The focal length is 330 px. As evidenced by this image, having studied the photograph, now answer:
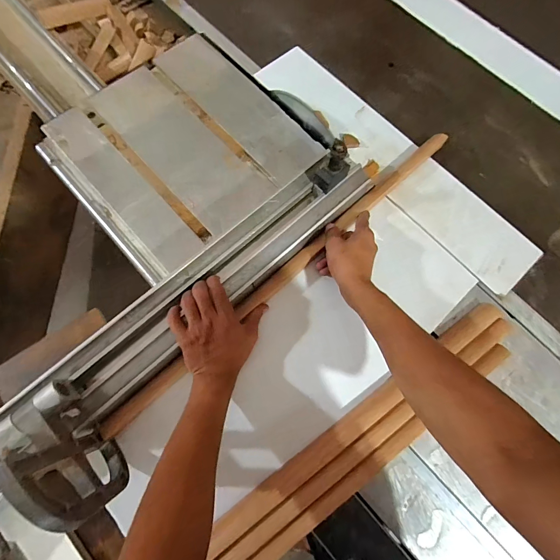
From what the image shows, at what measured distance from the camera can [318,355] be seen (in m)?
0.493

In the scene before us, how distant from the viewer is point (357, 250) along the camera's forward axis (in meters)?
0.460

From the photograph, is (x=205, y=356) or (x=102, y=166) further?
(x=102, y=166)

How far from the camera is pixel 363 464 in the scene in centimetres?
43.3

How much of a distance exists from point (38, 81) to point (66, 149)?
26.6cm

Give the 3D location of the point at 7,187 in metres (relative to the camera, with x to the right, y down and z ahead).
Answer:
(-0.852, -0.289, 1.024)

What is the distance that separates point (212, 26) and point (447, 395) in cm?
79.3

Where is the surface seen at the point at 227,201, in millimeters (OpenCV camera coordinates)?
(-89, -135, 562)

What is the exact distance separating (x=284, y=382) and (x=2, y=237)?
41.10 inches

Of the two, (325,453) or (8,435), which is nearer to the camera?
(8,435)

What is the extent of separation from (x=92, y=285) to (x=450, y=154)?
1.311 meters

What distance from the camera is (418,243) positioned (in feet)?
1.765

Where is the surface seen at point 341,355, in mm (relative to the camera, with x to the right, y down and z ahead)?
(92, 113, 493)

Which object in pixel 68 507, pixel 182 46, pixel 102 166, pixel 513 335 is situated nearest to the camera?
pixel 68 507

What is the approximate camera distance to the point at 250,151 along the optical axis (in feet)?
1.957

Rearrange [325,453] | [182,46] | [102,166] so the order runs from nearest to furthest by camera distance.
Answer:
[325,453]
[102,166]
[182,46]

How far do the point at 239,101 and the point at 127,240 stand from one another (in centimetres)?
33.2

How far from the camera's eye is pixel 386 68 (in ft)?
2.181

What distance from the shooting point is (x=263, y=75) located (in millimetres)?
634

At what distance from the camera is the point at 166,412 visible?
477 millimetres

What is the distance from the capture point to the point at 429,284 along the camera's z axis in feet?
1.730

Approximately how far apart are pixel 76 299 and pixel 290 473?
3.878 feet

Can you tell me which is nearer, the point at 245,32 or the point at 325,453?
the point at 325,453
